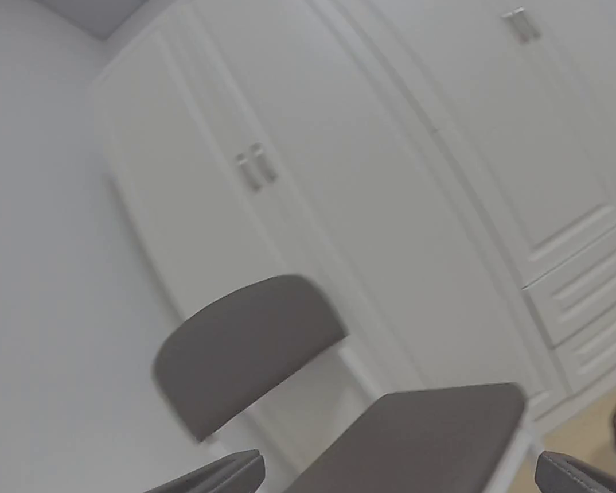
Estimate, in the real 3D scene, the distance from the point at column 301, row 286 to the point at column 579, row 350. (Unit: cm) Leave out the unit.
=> 74.7
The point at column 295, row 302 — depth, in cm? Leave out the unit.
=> 64.6
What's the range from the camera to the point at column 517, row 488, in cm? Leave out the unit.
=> 46.3
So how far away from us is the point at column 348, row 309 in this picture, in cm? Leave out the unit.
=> 70.1
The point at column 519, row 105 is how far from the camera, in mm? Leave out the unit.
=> 600
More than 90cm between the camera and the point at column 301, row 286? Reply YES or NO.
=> NO.
